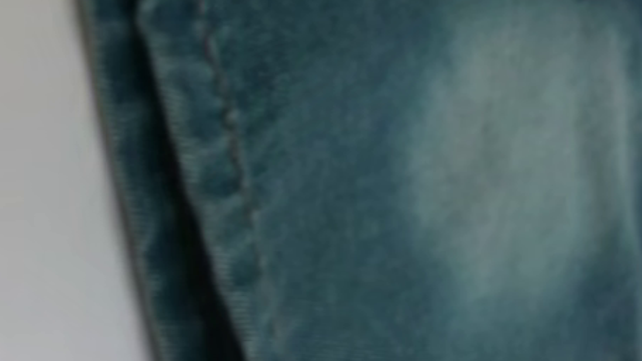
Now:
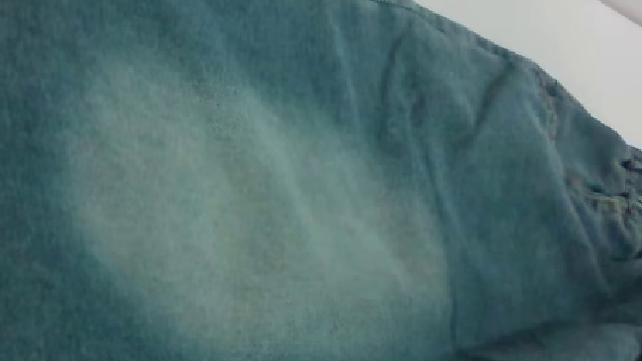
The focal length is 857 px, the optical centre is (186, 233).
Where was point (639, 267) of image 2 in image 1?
out of view
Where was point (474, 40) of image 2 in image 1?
out of view
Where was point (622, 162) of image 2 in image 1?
out of view
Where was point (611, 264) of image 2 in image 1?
out of view
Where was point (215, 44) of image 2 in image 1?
out of view
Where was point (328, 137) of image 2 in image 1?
out of view
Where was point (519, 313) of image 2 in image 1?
out of view
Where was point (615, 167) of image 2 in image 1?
out of view
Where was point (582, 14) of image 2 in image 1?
out of view
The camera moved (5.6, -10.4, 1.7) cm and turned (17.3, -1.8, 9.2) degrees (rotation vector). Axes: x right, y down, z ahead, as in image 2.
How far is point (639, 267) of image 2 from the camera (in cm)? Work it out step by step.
Match in image 1: out of view, so can't triangulate
Estimated depth ~ 44.7 cm
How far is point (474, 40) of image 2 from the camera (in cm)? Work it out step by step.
Match in image 1: out of view, so can't triangulate
Estimated depth ~ 42.7 cm
